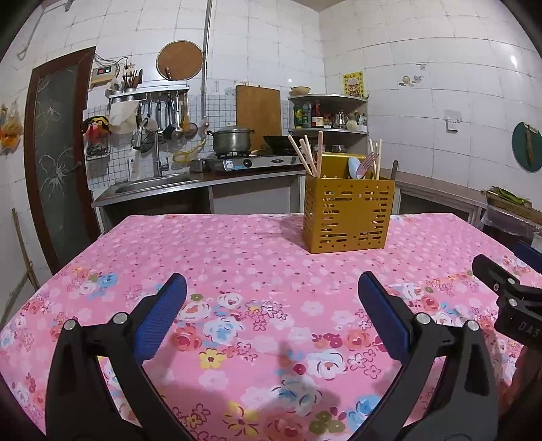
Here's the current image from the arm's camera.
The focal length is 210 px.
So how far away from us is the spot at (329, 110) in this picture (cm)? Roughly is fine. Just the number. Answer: 174
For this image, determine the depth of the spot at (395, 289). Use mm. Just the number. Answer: 240
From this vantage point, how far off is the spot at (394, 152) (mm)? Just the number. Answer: 1523
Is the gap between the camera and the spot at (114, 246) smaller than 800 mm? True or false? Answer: True.
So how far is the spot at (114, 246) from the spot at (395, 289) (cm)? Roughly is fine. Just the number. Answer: 50
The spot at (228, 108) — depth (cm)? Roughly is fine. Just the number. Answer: 149
